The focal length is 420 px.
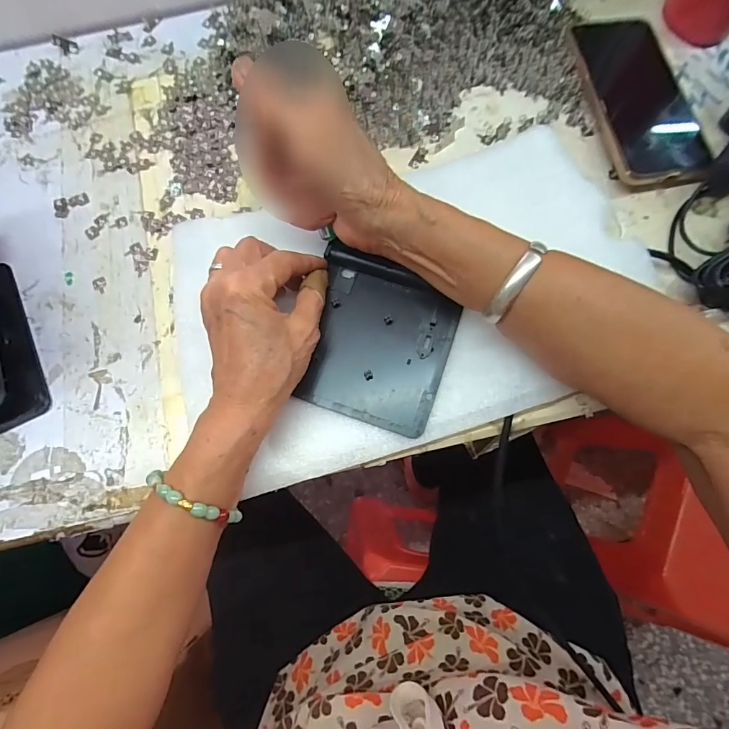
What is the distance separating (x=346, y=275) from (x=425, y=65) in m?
0.20

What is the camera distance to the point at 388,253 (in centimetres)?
27.2

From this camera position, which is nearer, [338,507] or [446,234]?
[446,234]

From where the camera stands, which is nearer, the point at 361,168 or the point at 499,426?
the point at 361,168

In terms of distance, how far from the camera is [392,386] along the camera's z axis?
290 mm

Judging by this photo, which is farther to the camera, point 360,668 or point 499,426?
point 360,668

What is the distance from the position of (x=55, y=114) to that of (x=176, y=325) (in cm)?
24.2

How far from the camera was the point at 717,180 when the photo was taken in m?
0.31

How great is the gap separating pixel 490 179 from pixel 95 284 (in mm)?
325

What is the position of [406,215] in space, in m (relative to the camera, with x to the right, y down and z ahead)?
(0.025, -0.087, 0.244)

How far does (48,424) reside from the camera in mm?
303

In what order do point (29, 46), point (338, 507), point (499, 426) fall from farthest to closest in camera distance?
point (338, 507)
point (29, 46)
point (499, 426)

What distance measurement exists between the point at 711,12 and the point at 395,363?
0.40m

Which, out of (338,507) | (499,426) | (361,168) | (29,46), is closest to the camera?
(361,168)

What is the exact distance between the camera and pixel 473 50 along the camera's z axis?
14.17 inches

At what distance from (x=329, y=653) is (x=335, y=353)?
29.5 cm

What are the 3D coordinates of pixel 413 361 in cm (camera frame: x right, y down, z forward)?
(3.5, -0.2, 29.3)

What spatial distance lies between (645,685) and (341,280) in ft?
3.86

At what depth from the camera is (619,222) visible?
0.32 m

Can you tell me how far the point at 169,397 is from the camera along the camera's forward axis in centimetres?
30.3

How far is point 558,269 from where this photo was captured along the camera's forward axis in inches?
9.18

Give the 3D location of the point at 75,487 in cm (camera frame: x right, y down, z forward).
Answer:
(-20.2, 8.6, 29.1)

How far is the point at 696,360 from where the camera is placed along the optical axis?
217 millimetres
